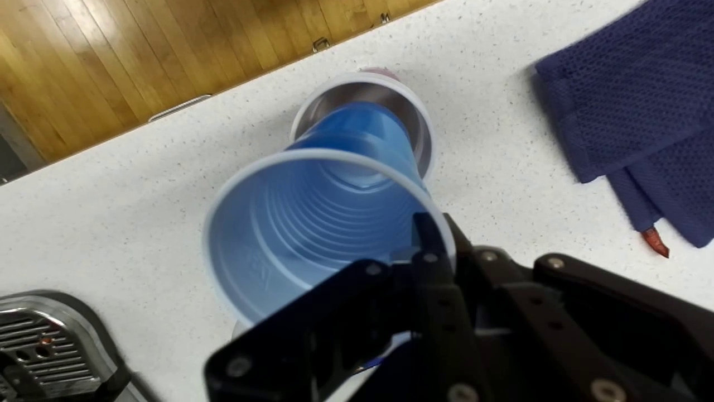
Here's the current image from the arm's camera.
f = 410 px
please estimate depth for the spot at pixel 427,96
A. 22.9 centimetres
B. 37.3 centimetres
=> B
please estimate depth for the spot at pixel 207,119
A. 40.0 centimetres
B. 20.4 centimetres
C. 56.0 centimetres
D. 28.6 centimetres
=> A
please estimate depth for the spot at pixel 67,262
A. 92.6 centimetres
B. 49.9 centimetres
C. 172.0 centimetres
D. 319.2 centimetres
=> B
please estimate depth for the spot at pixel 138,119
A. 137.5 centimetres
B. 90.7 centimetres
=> A
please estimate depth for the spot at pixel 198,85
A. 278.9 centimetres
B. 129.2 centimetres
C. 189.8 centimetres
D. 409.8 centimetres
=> B
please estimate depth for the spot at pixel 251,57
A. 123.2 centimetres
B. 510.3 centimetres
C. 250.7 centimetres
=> A
